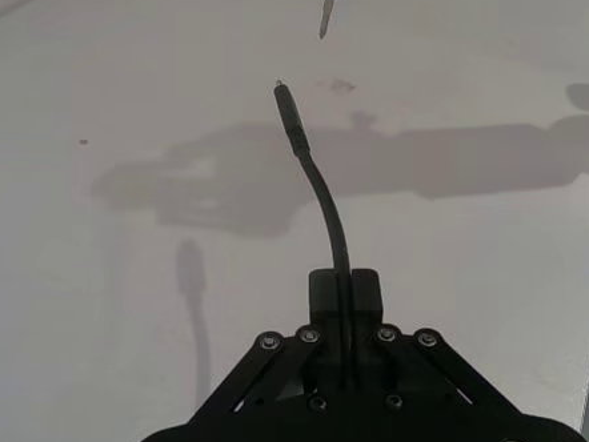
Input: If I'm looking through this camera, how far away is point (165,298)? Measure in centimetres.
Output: 28.1 centimetres
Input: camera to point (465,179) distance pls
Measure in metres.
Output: 0.332 metres
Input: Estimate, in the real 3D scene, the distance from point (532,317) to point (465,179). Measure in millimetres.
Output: 104 millimetres
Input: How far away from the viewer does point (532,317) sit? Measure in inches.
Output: 10.4 inches
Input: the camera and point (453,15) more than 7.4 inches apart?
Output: Yes
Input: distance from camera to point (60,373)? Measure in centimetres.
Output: 25.6 centimetres
